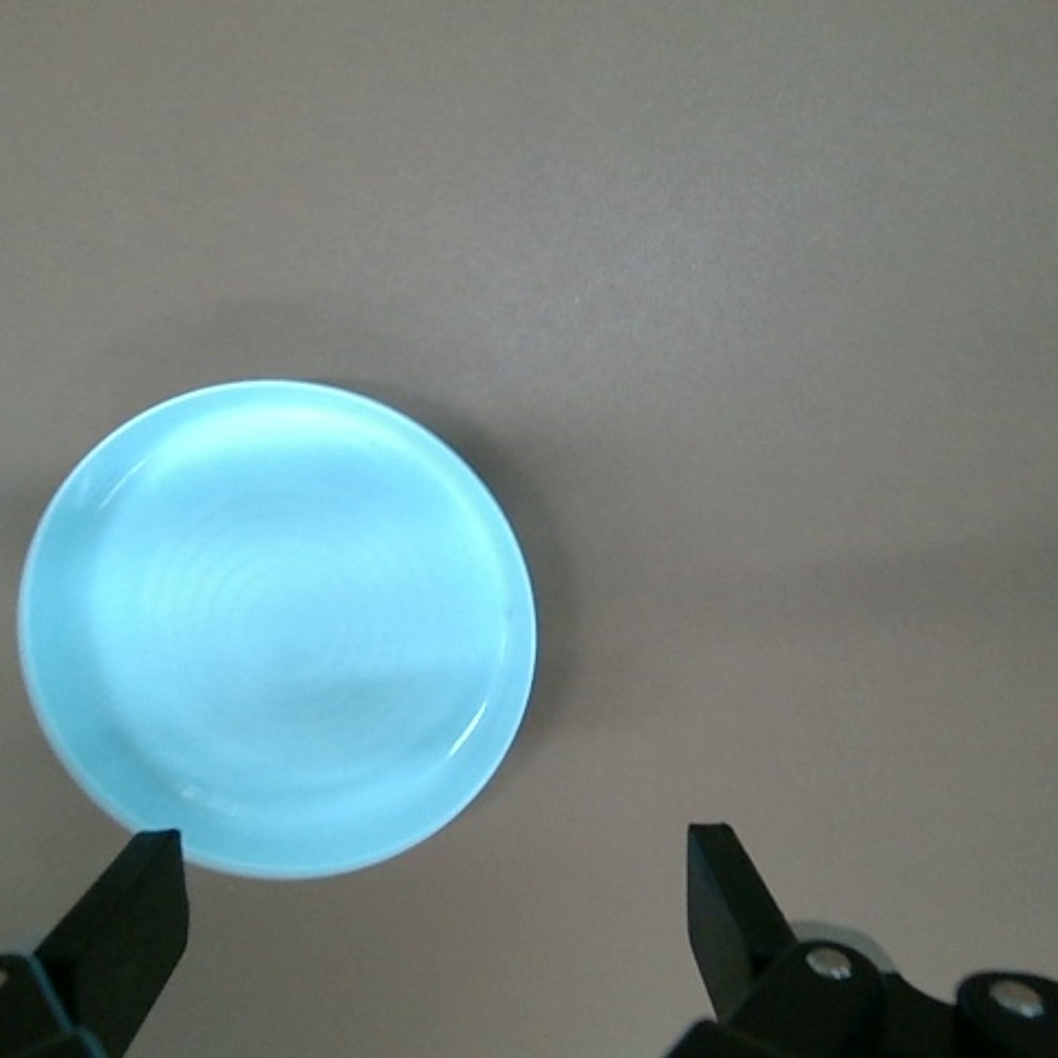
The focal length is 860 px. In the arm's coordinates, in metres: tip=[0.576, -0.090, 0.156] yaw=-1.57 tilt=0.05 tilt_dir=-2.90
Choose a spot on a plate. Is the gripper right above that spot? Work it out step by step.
Plate: at (278, 616)
Going straight down, the gripper lands at: (455, 622)
Offset right in the image ≈ -0.067 m
Offset up in the image ≈ 0.003 m
Image right, in the arm's axes = (cos(yaw), sin(yaw)) = (cos(-1.57), sin(-1.57)) = (0.001, -1.000)
Image up, in the arm's axes = (-sin(yaw), cos(yaw)) = (1.000, 0.001)
Move = offset right * image right + offset up * image up = -0.067 * (0.001, -1.000) + 0.003 * (1.000, 0.001) = (0.003, 0.067) m
Goal = tip + move = (0.576, -0.090) + (0.003, 0.067) = (0.579, -0.023) m
Distance to move = sqrt(0.003^2 + 0.067^2) = 0.067 m
Lined up (within 0.02 m)? 0.067 >= 0.02, so no
